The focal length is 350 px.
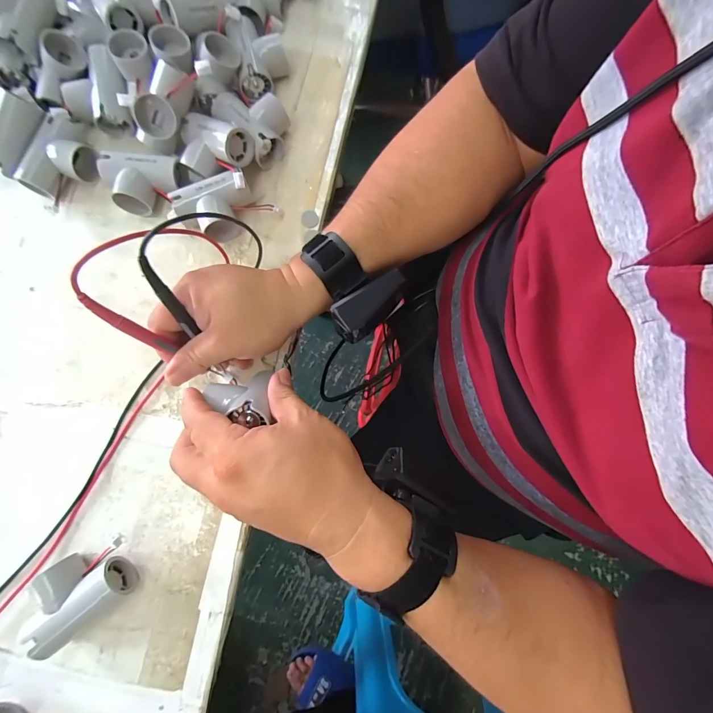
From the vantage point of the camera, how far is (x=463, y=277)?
1.029 ft

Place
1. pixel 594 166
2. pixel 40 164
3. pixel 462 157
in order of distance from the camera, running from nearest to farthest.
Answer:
pixel 594 166
pixel 462 157
pixel 40 164

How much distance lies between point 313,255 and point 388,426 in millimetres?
326

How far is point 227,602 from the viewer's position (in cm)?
30.5

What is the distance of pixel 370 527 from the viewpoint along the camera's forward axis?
0.211 metres

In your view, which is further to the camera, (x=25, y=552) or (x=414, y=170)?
(x=25, y=552)

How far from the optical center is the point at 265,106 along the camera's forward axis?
1.165 feet

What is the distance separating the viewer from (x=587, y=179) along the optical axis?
0.663 ft

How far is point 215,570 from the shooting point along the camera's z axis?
30.8cm

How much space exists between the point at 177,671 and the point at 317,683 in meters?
0.681

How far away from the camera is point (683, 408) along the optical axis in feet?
0.537

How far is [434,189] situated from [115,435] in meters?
0.351

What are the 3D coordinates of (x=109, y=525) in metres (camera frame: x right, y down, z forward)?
(-0.218, 0.149, 0.311)

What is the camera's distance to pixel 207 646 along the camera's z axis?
11.62 inches

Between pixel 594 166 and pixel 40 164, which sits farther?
pixel 40 164

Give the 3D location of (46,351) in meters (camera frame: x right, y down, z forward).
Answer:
(-0.298, -0.005, 0.339)

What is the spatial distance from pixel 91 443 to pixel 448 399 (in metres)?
0.329

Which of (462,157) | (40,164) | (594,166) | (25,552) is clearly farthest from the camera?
(40,164)

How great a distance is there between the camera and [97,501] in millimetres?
313

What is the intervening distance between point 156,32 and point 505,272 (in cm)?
40.4

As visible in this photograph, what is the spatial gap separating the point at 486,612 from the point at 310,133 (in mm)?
449

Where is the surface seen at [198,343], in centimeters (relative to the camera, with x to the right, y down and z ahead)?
(-12.2, -1.0, 27.1)

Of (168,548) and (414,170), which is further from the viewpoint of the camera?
(168,548)
